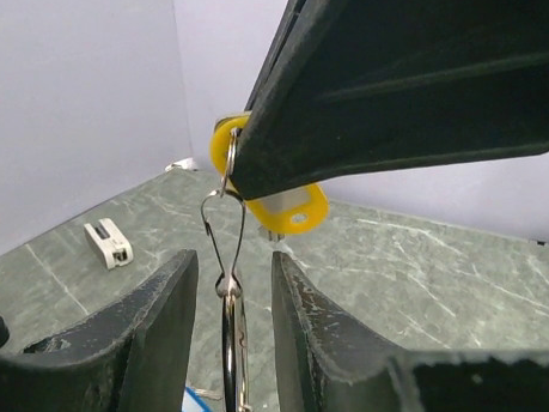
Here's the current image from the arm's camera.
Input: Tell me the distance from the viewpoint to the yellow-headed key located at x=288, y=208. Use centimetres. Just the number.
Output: 15.3
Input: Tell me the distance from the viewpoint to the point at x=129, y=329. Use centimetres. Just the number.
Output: 8.3
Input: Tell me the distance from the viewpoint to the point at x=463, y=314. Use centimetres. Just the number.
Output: 49.7
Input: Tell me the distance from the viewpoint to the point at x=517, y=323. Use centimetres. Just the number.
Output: 47.9
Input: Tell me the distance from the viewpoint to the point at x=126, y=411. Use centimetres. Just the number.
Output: 7.2
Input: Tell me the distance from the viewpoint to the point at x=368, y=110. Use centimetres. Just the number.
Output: 12.2
